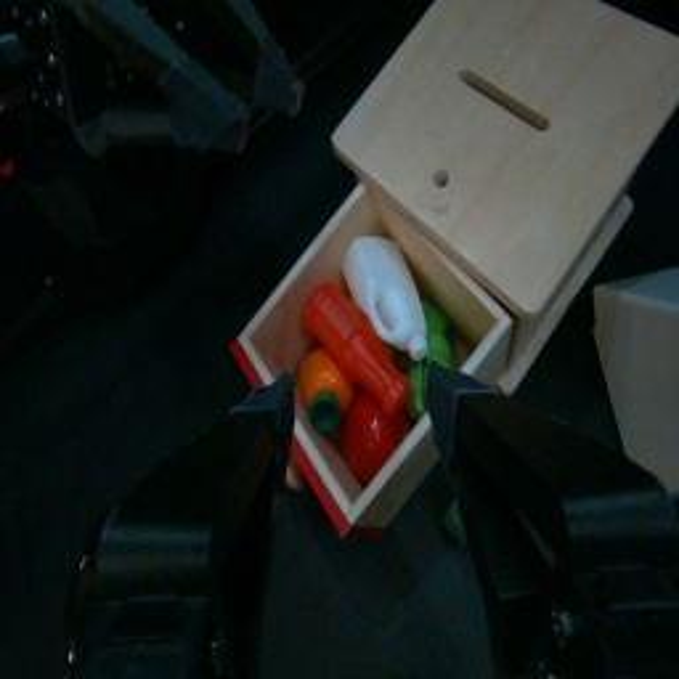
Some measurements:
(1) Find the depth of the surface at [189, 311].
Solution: Maybe 37.8 cm.
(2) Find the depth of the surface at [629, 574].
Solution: Maybe 7.1 cm.
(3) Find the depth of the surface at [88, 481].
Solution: Maybe 34.6 cm.
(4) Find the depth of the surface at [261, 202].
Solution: Maybe 39.6 cm.
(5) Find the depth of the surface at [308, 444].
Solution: Maybe 23.0 cm.
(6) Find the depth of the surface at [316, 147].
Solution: Maybe 40.1 cm.
